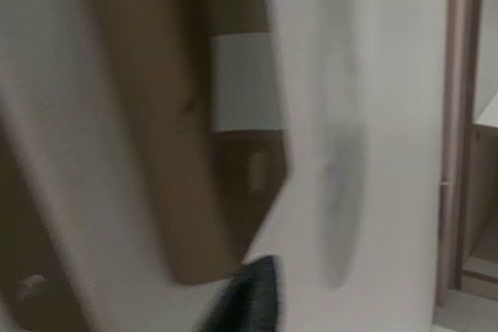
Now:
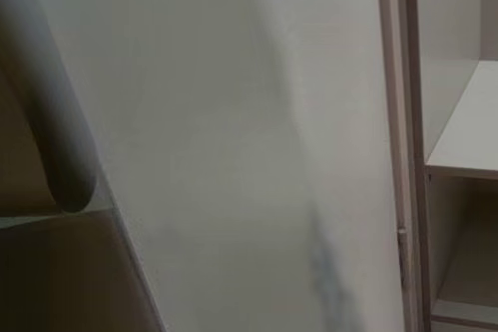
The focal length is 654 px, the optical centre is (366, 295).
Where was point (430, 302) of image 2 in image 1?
[463, 257]
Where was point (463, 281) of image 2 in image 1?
[497, 242]
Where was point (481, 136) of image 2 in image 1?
out of view
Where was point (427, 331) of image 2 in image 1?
[457, 285]
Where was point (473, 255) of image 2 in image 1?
out of view
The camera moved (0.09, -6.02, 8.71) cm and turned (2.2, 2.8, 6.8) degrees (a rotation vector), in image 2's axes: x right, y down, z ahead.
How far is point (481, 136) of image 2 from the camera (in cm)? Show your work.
Same point in image 1: out of view, so can't triangulate
Depth by eye ~ 117.4 cm
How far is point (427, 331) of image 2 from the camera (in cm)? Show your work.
Same point in image 1: (457, 285)
Lens distortion: small
Without the rotation = (457, 285) rotated by (-2.2, -2.8, -6.8) degrees = (424, 301)
Disparity in y = 301 - 331 = -30 px
Pixels from centre = 301 - 295 = 6 px
Depth = (focal length * move down - pixels from centre * move ahead) / disparity = (654 * (-6.02) - 6 * 8.71) / (-30) = (-3937.08 - 52.26) / (-30) = -3989.34 / (-30) = 133.0 cm
